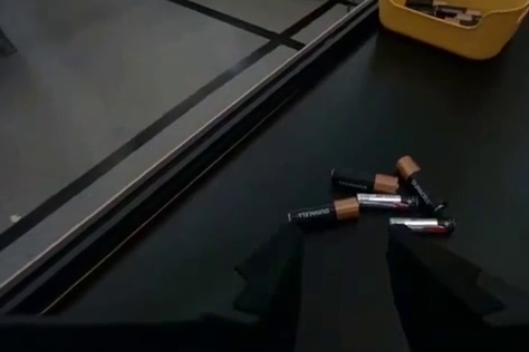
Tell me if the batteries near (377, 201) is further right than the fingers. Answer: Yes
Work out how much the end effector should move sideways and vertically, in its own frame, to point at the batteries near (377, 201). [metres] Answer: Right by 0.040 m, down by 0.050 m
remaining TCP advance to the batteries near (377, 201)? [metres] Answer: 0.143 m
